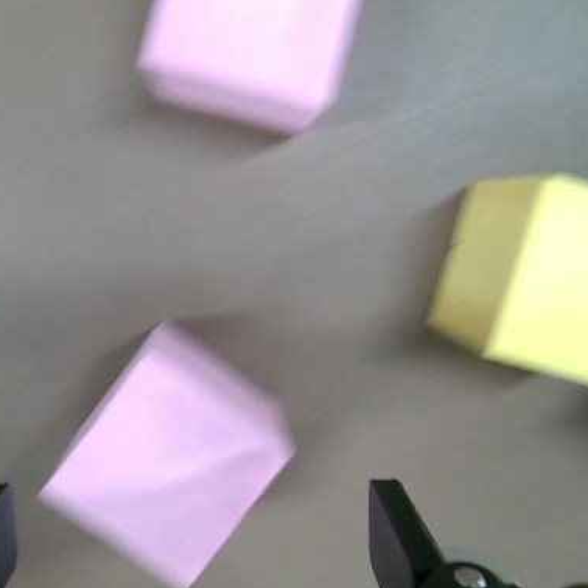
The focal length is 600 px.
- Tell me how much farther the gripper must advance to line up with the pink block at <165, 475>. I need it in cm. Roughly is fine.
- Approx. 4 centimeters.
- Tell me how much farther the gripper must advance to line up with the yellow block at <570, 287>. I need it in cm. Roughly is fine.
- Approx. 4 centimeters.
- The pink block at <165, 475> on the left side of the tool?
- Yes.
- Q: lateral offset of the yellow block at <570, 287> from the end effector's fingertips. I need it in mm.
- 122 millimeters right.
